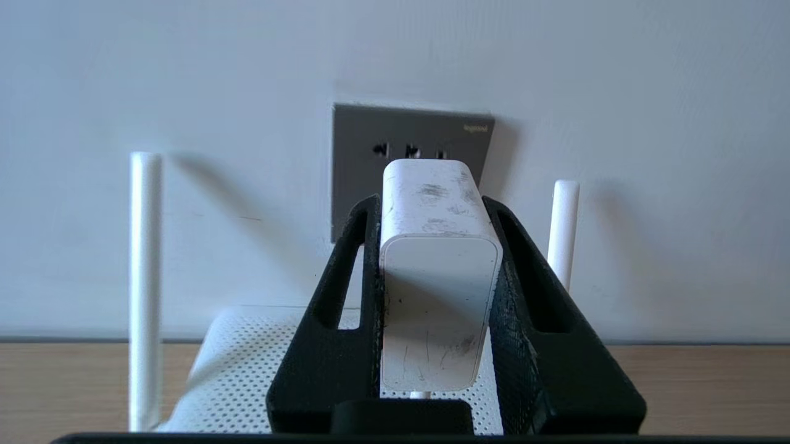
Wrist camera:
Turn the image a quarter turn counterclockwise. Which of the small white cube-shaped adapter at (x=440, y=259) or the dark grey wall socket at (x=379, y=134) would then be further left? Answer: The dark grey wall socket.
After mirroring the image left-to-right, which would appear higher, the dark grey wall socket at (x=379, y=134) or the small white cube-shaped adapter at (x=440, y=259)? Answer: The dark grey wall socket.
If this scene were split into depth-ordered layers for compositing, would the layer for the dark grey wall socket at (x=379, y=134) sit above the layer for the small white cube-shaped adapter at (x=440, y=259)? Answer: No.
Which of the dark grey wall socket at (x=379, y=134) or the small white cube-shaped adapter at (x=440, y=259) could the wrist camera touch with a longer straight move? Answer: The dark grey wall socket.
